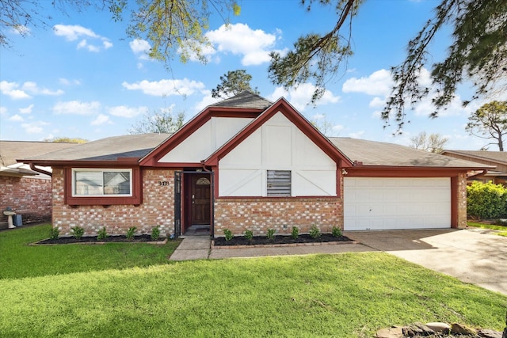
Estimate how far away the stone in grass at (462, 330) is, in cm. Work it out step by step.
Opposite edges: (450, 330), (476, 332)
Physical size ≈ 32.7 cm
Apparent size = √((476 - 450)² + (332 - 330)²) = 26 px
Focal length ≈ 240 px
Depth = focal length · physical size / apparent size = 240 · 32.7 / 26 = 301.8 cm
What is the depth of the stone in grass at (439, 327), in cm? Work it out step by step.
Opposite edges: (425, 325), (450, 326)
Physical size ≈ 32.0 cm
Apparent size = √((450 - 425)² + (326 - 325)²) = 25 px
Depth = focal length · physical size / apparent size = 240 · 32.0 / 25 = 307.2 cm
